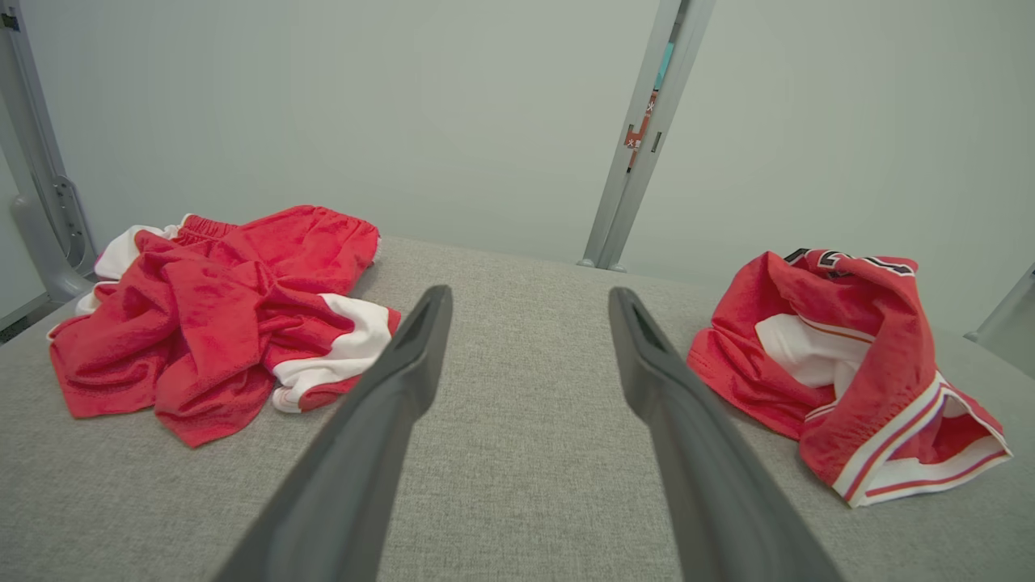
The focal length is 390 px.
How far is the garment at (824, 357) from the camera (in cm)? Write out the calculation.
True span ≈ 18.4 cm
Edges: (770, 253), (898, 497)
Apparent span = √((898 - 770)² + (497 - 253)²) = 276 px
Depth = focal length × true span / apparent span = 390 × 18.4 / 276 = 26.0 cm
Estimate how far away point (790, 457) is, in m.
0.26
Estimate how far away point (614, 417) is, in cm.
25.8
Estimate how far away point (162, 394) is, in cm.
19.2
